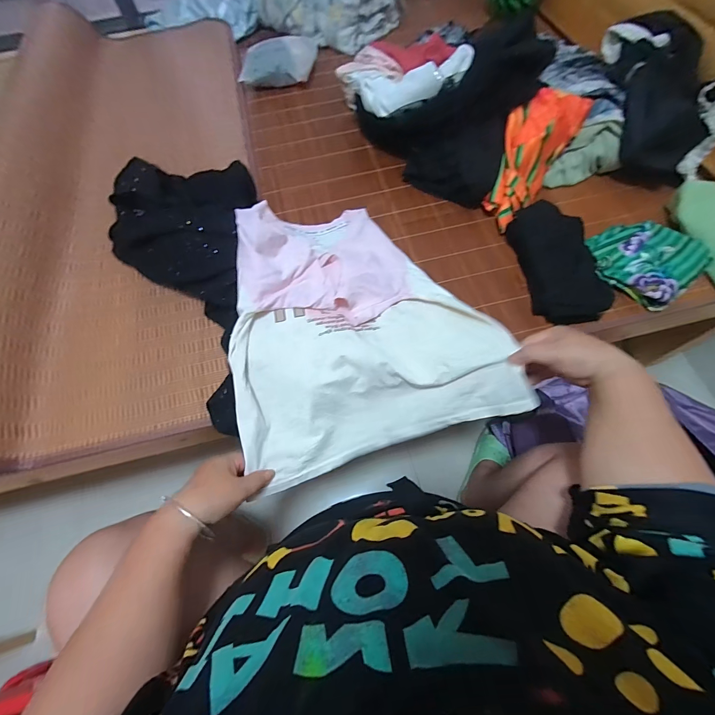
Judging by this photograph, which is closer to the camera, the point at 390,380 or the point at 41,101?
the point at 390,380

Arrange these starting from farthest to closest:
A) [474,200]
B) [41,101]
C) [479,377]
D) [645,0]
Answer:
[41,101]
[645,0]
[474,200]
[479,377]

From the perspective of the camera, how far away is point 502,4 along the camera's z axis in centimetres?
92.5

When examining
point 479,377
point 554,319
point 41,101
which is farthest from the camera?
point 41,101

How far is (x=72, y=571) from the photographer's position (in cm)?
37.8

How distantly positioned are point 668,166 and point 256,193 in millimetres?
782

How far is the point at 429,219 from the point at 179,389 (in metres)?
0.528

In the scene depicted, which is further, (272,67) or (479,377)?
(272,67)

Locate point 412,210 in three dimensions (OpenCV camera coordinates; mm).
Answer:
(106, -283, 646)

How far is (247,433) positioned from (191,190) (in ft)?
1.490

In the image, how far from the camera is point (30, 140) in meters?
0.704

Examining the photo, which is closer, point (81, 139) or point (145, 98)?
point (81, 139)

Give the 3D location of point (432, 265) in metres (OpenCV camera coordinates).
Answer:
(0.130, -0.159, 0.582)

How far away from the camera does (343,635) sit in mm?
202

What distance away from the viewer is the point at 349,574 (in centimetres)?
23.4

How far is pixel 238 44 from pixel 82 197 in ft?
2.329

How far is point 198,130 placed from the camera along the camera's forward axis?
31.57 inches

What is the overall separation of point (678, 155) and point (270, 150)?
796 mm

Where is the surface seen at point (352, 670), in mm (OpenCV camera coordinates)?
(-3, 176, 188)

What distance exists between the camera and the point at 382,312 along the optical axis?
1.710 ft

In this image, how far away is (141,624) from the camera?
293mm

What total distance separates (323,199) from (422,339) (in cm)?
38.7

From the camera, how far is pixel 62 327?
22.08 inches
